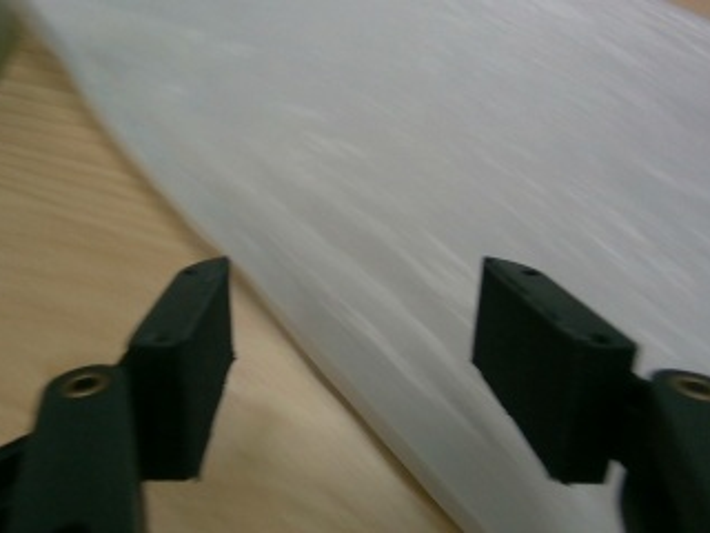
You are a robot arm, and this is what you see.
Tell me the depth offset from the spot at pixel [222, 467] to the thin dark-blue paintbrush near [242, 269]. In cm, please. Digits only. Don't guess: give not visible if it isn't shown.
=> not visible
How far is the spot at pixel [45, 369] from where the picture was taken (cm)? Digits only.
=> 12.5
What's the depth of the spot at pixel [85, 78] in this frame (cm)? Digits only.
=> 19.8
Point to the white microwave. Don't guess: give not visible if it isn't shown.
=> not visible
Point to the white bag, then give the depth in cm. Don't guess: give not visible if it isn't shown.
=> [462, 176], 17.0 centimetres
